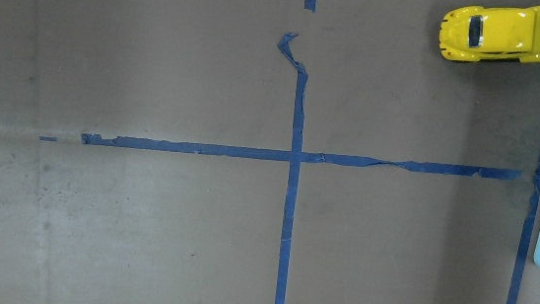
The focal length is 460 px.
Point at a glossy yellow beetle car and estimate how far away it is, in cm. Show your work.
Position in the image: (477, 33)
Edges: (501, 8), (501, 58)
Span in the image = 58 − 8 = 50 px
Actual span ≈ 4.1 cm
Depth = focal length × actual span ÷ span in the image = 460 × 4.1 ÷ 50 = 37.7 cm
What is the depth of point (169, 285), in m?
0.478
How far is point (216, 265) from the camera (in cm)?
47.2
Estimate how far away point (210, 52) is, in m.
0.428
